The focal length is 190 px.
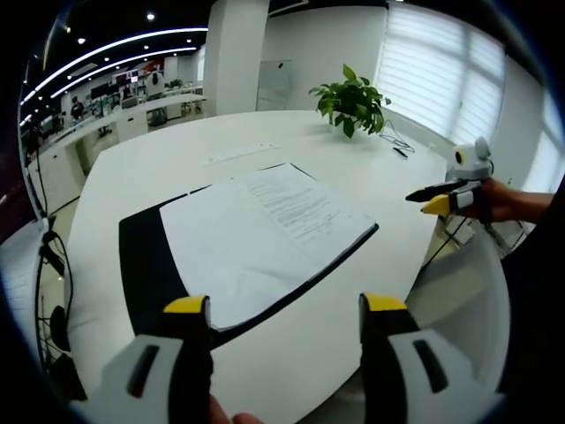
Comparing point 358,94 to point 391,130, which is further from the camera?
point 391,130

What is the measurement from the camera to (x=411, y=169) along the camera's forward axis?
72.7 cm

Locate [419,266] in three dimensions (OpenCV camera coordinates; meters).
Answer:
(0.282, 0.112, 0.302)

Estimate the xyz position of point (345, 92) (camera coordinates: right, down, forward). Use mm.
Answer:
(301, -592, 745)

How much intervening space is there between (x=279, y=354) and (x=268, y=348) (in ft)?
0.051

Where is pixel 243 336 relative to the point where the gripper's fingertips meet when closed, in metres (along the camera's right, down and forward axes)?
(-0.056, 0.099, 0.078)

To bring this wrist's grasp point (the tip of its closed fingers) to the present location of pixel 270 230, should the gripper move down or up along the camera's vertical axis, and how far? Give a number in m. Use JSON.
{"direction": "up", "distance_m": 0.027}

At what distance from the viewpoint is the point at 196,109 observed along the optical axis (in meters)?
4.103

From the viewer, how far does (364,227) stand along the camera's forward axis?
1.158 ft

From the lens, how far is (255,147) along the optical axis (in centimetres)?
61.8

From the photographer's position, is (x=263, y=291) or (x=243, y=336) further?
(x=263, y=291)

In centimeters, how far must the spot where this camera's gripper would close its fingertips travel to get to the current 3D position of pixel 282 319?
13.3

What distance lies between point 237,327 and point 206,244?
0.147 m

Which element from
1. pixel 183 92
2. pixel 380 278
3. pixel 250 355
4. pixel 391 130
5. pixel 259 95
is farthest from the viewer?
pixel 183 92

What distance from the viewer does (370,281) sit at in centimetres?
27.4

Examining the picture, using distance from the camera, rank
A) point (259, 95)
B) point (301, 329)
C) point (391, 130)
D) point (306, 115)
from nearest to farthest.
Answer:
1. point (301, 329)
2. point (306, 115)
3. point (391, 130)
4. point (259, 95)

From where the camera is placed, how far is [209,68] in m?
2.047

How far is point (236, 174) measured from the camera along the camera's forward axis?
470mm

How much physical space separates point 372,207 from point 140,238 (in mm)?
527

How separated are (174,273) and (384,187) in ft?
1.920

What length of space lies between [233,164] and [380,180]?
0.471 meters

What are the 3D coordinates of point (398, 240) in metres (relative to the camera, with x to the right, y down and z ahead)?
(0.251, 0.062, 0.353)

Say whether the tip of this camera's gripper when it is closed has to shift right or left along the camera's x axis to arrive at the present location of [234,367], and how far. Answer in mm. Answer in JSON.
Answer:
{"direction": "left", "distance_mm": 64}

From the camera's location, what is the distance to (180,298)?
214 mm

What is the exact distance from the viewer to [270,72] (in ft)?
8.995

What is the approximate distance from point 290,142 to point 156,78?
4265 millimetres

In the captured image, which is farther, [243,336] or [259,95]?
[259,95]
